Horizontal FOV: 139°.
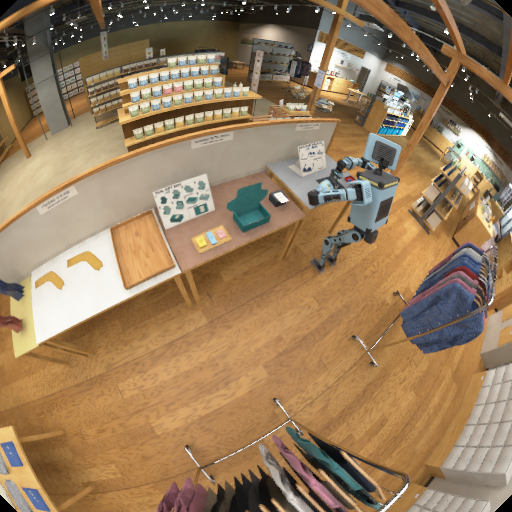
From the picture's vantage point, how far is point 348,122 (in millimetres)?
5552

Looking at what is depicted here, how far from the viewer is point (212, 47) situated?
861.9cm

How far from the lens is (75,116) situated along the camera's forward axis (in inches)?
173.23

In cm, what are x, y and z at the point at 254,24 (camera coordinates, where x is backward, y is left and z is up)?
(-703.8, 8.9, 1376.0)

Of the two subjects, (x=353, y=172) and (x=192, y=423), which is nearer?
(x=192, y=423)

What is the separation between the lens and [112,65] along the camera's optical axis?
11.882ft

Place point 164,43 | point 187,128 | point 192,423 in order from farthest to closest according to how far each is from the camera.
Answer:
point 164,43
point 187,128
point 192,423

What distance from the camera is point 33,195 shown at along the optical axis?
242.0cm

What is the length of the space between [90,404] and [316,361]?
2.368m

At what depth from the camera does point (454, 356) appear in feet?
6.416

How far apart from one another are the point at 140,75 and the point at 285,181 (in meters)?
3.189

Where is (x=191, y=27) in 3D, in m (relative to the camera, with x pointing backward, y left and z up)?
(-6.744, 3.845, 13.621)

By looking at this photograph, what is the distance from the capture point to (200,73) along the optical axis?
9.346ft

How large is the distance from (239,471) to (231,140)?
9.451ft

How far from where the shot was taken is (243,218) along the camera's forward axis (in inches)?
63.62

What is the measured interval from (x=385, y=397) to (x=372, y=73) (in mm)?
15884

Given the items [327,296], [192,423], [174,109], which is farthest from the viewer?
[174,109]

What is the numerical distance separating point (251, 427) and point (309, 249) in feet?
6.838

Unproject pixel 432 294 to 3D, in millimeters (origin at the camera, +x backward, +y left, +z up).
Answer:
(-1107, -1249, -272)

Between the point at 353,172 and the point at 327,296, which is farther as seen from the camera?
the point at 353,172

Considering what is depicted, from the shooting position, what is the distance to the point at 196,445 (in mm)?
1296

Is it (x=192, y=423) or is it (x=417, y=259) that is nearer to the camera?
(x=192, y=423)

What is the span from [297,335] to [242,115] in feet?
12.844
